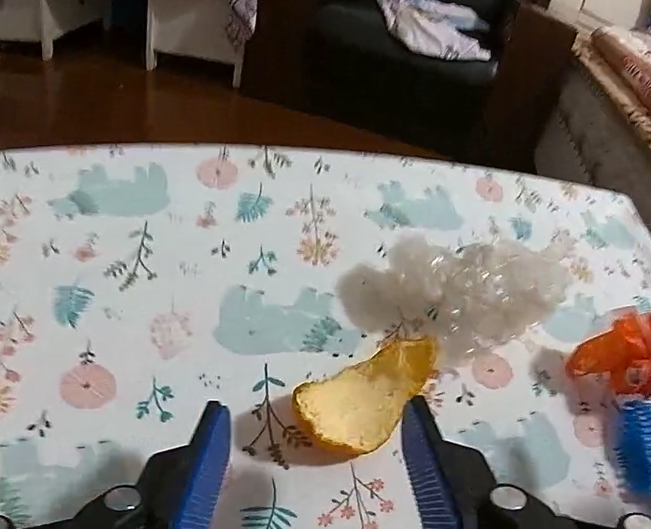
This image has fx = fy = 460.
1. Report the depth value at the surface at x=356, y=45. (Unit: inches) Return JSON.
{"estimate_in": 47.0}
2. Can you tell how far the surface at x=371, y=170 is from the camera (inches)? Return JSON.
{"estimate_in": 11.6}
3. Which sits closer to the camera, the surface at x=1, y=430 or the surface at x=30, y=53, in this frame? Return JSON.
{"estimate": "surface at x=1, y=430"}
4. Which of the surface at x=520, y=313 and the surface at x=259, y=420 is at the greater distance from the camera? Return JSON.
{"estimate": "surface at x=520, y=313"}
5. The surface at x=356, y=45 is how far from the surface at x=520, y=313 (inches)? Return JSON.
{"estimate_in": 46.3}
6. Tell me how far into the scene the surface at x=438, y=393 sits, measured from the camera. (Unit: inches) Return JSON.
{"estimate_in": 7.7}
